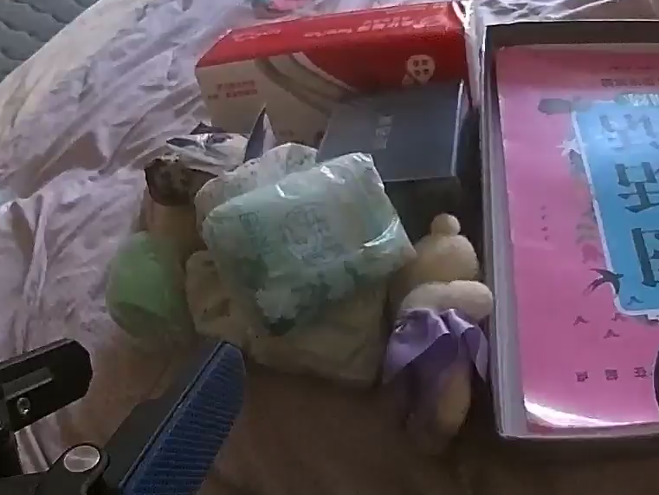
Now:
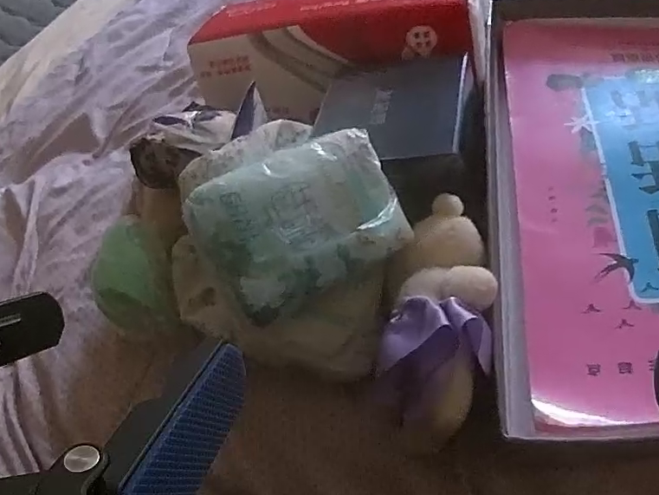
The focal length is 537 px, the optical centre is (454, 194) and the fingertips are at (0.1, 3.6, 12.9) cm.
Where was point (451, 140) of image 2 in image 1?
[449, 163]
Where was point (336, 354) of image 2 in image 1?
[346, 362]
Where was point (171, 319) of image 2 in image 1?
[187, 329]
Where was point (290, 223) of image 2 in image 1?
[303, 240]
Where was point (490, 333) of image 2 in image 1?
[486, 342]
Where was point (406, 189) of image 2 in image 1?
[407, 209]
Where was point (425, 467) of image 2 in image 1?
[429, 468]
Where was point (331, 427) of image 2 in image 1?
[341, 432]
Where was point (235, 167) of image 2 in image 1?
[251, 189]
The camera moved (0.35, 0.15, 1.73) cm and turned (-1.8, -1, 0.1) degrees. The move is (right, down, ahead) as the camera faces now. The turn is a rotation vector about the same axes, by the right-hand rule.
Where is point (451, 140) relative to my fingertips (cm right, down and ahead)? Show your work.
Match in image 1: (449, 163)
Lens distortion: small
Without the rotation = (449, 163) rotated by (1.8, 1, -0.1) degrees = (458, 146)
Shift in x = 458 - 451 = 7 px, too small to triangulate
Depth by eye ≈ 22.3 cm
Right of the camera = (x - centre x) · depth / focal length = (451 - 454) · 22.3 / 537 = -0.1 cm
Down from the camera = (y - centre y) · depth / focal length = (140 - 194) · 22.3 / 537 = -2.2 cm
Offset = (right, down, depth) - fingertips = (-0.1, -2.2, 22.3) - (0.1, 3.6, 12.9) = (-0.2, -5.8, 9.4) cm
Between the fingers? no
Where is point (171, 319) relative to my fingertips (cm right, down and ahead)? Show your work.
Match in image 1: (187, 329)
Lens distortion: significant, but it mostly cancels in the depth
Without the rotation = (187, 329) rotated by (1.8, 1, -0.1) degrees = (201, 311)
Shift in x = 201 - 171 = 30 px
Pixels from centre = 201 - 454 = -253 px
Depth = (focal length · move right - pixels from centre · move ahead) / shift = (537 · 0.35 - (-253) · 1.73) / 30 = (187.95 - (-437.69)) / 30 = 625.64 / 30 = 20.9 cm
Right of the camera ≈ -12.5 cm
Down from the camera ≈ 5.5 cm
Offset = (right, down, depth) - fingertips = (-12.5, 5.5, 20.9) - (0.1, 3.6, 12.9) = (-12.6, 1.9, 8.0) cm
Between the fingers? no
